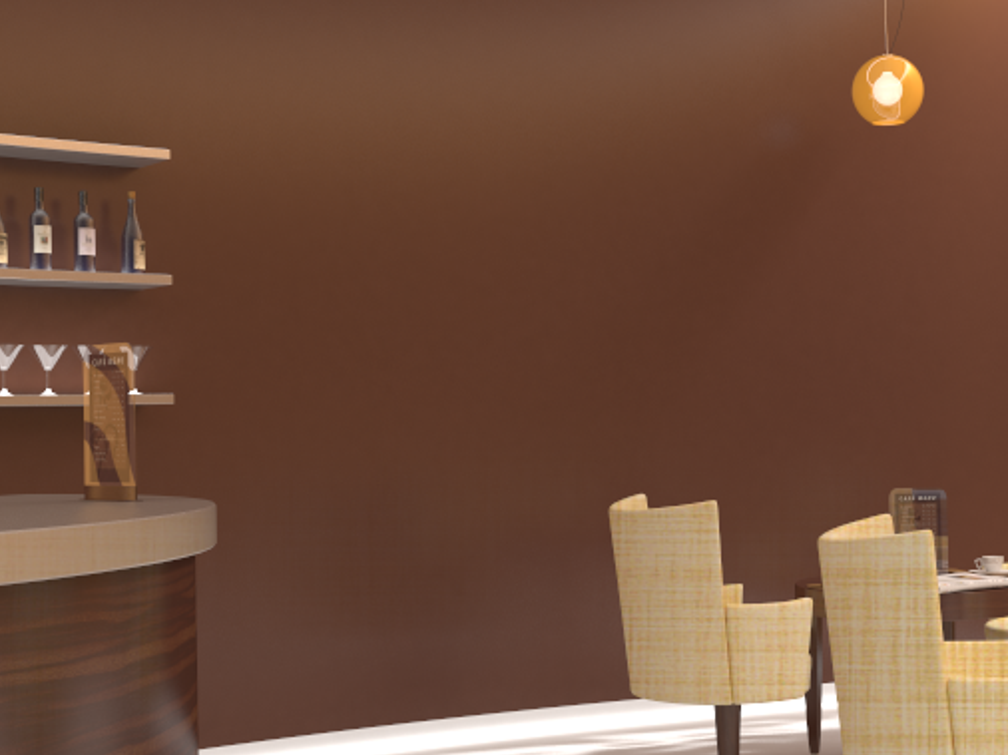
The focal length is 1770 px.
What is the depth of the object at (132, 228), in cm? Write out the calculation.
Opposite edges: (132, 193), (129, 273)
Actual span ≈ 28.8 cm
Span in the image = √((132 − 129)² + (273 − 193)²) = 80 px
Depth = focal length × actual span ÷ span in the image = 1770 × 28.8 ÷ 80 = 637.2 cm
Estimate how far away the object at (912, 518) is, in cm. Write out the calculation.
Opposite edges: (936, 489), (941, 572)
Actual span ≈ 30.3 cm
Span in the image = √((941 − 936)² + (572 − 489)²) = 83 px
Depth = focal length × actual span ÷ span in the image = 1770 × 30.3 ÷ 83 = 646.2 cm
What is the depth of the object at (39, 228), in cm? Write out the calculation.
Opposite edges: (41, 187), (41, 270)
Actual span ≈ 28.6 cm
Span in the image = 270 − 187 = 83 px
Depth = focal length × actual span ÷ span in the image = 1770 × 28.6 ÷ 83 = 609.9 cm
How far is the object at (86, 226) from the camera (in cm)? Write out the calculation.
Opposite edges: (83, 191), (83, 272)
Actual span ≈ 28.4 cm
Span in the image = 272 − 191 = 81 px
Depth = focal length × actual span ÷ span in the image = 1770 × 28.4 ÷ 81 = 620.6 cm
